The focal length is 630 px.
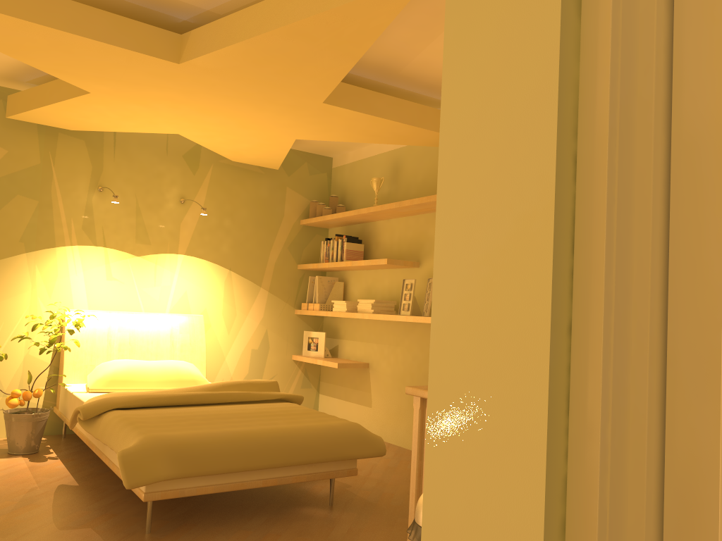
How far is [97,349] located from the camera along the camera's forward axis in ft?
14.6

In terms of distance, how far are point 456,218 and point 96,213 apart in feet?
12.8

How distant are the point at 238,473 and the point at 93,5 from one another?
233cm

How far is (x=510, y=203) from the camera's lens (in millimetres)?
1280

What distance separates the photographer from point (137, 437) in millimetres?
2608

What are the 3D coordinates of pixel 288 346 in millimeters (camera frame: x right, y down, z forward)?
(-641, 666, 5493)

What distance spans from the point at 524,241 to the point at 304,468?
2058mm

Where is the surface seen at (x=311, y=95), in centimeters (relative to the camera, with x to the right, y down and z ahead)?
(-27, -96, 343)

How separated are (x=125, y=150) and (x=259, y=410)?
8.18 feet

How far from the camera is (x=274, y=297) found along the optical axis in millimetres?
5431

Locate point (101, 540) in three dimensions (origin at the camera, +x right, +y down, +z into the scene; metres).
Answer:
(-1.06, 1.10, 2.54)

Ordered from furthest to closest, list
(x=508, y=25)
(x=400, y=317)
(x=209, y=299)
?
(x=209, y=299)
(x=400, y=317)
(x=508, y=25)

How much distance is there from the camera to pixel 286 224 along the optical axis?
5.52m

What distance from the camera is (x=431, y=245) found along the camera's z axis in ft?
14.9

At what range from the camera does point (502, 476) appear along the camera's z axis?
1239 millimetres

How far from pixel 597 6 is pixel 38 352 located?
4.32m

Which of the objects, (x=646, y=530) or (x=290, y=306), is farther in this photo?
(x=290, y=306)

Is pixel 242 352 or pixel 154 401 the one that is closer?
pixel 154 401

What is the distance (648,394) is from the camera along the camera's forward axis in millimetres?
1157

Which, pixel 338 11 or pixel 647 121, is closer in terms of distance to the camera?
pixel 647 121

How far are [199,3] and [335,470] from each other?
2.33 m

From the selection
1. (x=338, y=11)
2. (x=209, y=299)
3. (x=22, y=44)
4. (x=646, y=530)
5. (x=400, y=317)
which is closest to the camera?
(x=646, y=530)

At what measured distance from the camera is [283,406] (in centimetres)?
357
